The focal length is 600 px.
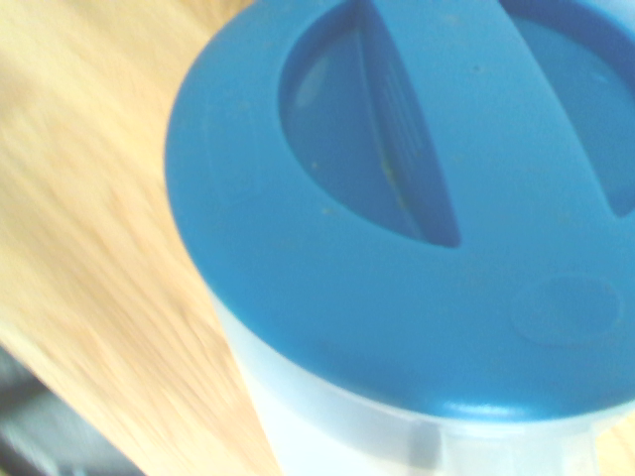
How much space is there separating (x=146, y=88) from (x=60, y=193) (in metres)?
0.091

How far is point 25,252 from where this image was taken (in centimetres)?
40.0

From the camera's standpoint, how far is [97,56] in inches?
16.18

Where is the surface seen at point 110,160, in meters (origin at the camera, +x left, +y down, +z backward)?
(0.140, -0.049, -0.406)

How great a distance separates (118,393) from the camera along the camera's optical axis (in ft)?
1.313

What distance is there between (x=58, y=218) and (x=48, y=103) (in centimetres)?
7.8

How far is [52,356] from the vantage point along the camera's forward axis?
1.308 feet

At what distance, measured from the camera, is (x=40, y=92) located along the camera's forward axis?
0.408 meters

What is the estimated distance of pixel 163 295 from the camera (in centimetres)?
40.3

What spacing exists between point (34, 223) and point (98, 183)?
49 millimetres

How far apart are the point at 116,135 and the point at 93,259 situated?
8.5cm

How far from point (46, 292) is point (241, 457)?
0.556 ft

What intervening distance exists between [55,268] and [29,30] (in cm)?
16.2

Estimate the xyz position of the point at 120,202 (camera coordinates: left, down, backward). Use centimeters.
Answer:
(13.3, -2.0, -40.5)

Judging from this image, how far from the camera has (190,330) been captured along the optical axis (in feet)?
1.323

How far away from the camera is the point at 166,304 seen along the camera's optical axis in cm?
40.3

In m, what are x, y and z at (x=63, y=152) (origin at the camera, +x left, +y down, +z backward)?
(0.171, -0.054, -0.405)

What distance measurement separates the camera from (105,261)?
402 millimetres
